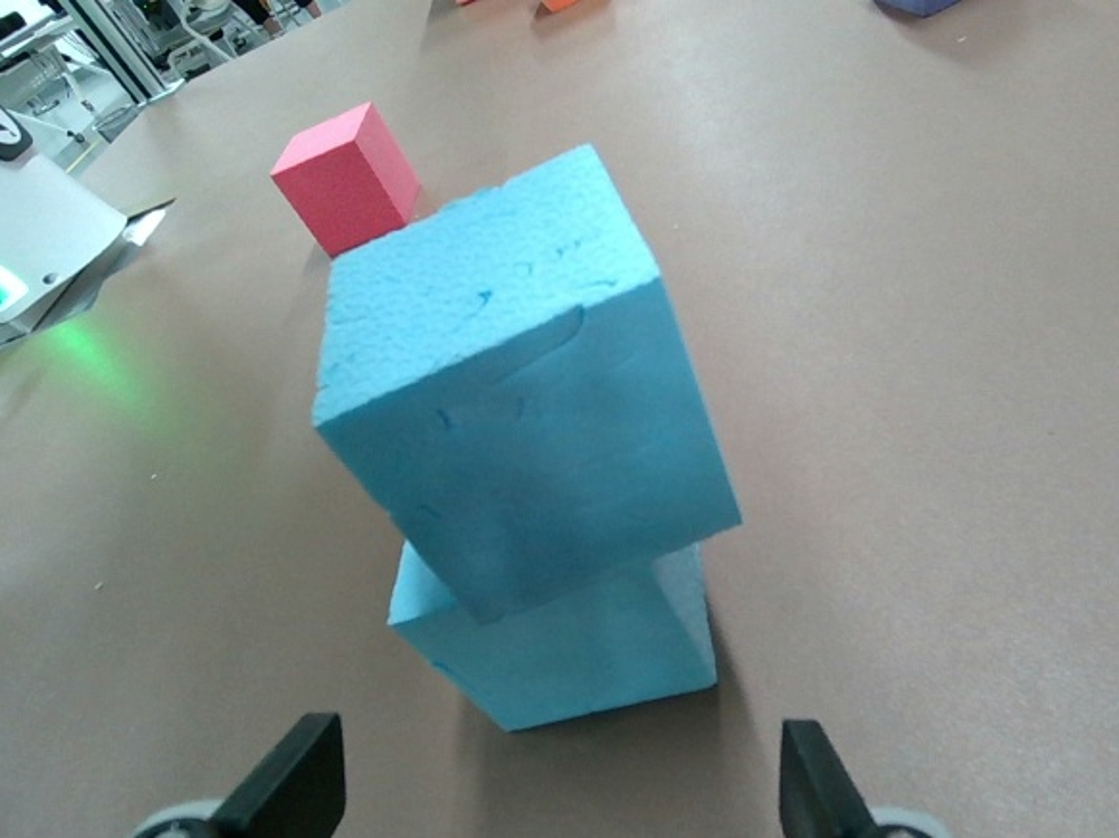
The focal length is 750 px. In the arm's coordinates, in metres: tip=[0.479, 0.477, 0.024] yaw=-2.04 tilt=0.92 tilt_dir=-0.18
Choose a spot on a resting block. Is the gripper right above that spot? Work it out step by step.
Resting block: pixel (508, 398)
Going straight down, the gripper lands at: (621, 785)
Gap right in the image ~ 0.022 m (as if seen from straight overhead; perspective puts the point's pixel left of the landing spot)
Gap up in the image ~ 0.020 m
Image right, in the arm's axes = (cos(yaw), sin(yaw)) = (cos(-2.04), sin(-2.04)) = (-0.452, -0.892)
Image up, in the arm's axes = (-sin(yaw), cos(yaw)) = (0.892, -0.452)
Move = gap right * image right + gap up * image up = 0.022 * (-0.452, -0.892) + 0.020 * (0.892, -0.452) = (0.008, -0.029) m
Goal = tip + move = (0.479, 0.477) + (0.008, -0.029) = (0.487, 0.448) m
Distance to move = sqrt(0.008**2 + (-0.029)**2) = 0.030 m
Lined up (within 0.02 m)? 0.030 >= 0.02, so no
